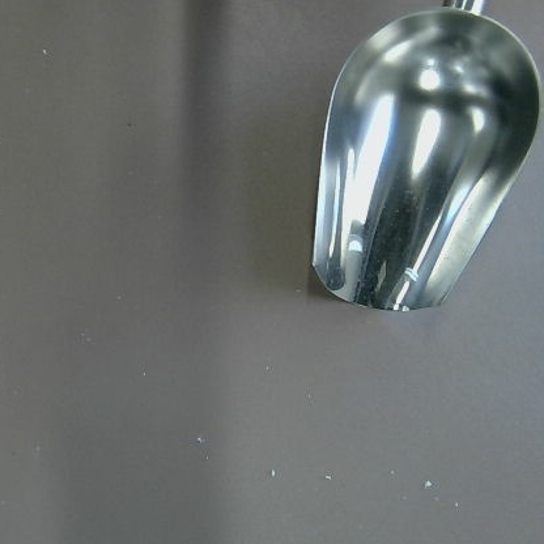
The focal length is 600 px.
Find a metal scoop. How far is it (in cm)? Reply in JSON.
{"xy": [433, 110], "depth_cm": 30.8}
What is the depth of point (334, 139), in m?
0.302
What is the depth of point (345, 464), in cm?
32.4
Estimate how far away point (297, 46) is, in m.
0.335
